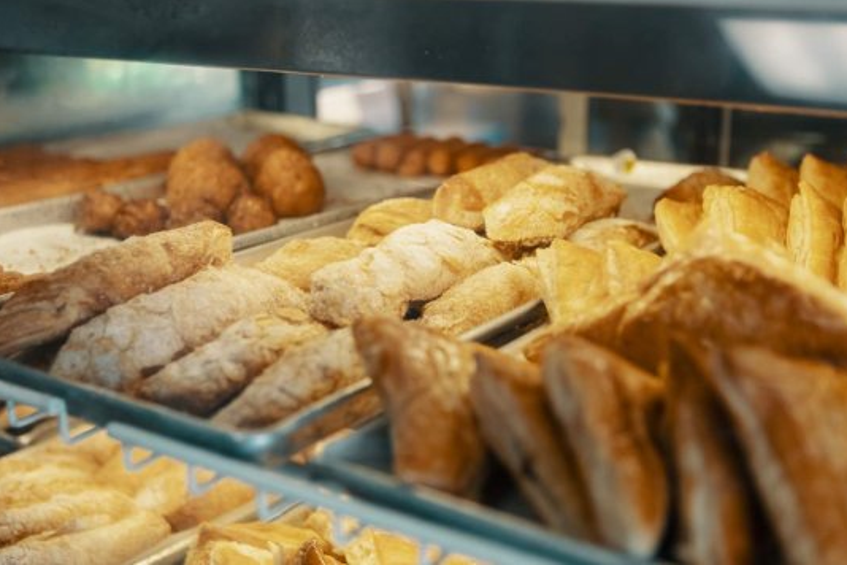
In reality, the fried dough ball near (203, 176) is 2.4 in wide.
Along the camera's viewing axis, the fried dough ball near (203, 176) is 53.1 in out.
The longest side of the pastry near (168, 326) is approximately 5.4 in.
